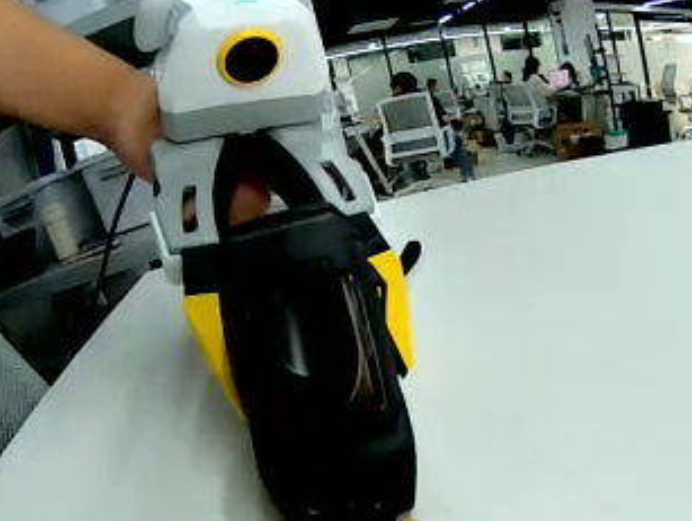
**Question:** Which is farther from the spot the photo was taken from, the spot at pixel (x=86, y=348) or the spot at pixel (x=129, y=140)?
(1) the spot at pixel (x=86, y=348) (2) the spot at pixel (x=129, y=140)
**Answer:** 1

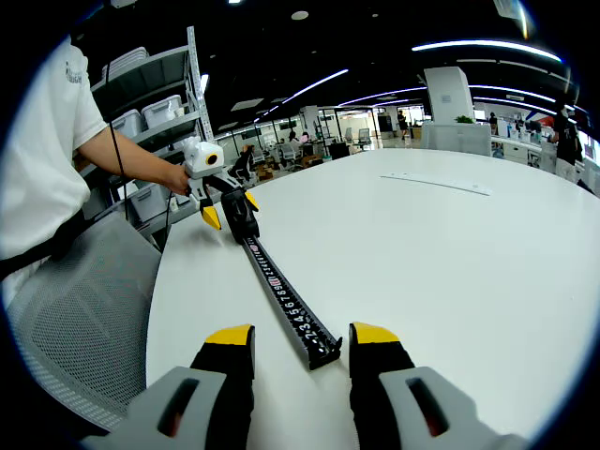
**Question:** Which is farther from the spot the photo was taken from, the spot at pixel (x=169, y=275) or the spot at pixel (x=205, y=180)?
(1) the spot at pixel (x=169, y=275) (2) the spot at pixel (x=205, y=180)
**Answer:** 2

